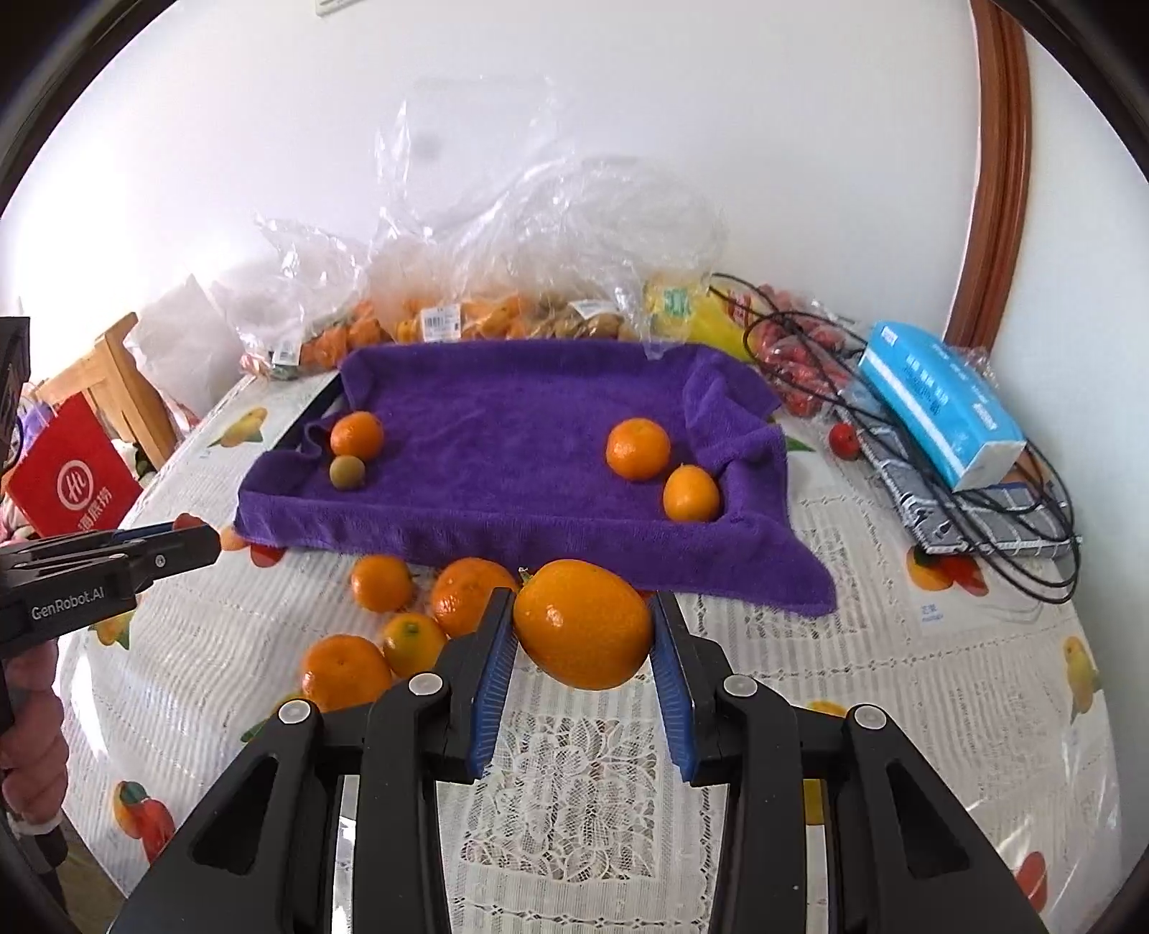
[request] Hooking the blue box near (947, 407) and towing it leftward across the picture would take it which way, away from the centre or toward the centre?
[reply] Toward the centre.
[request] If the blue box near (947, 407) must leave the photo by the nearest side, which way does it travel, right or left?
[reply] Right.
